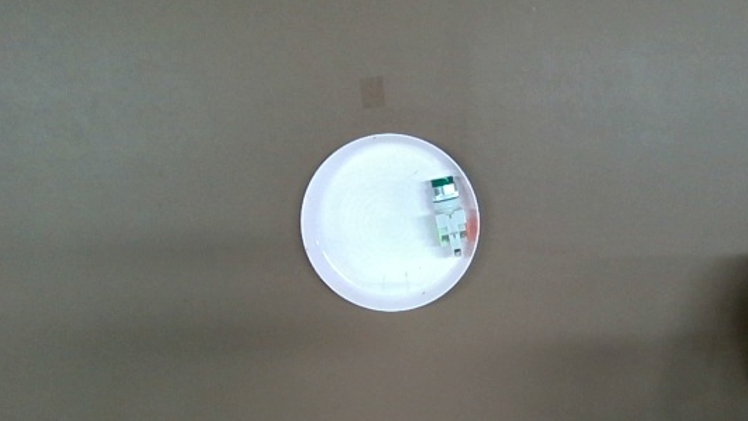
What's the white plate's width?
My estimate is 0.186 m.

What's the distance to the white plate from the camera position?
That's 0.574 m.

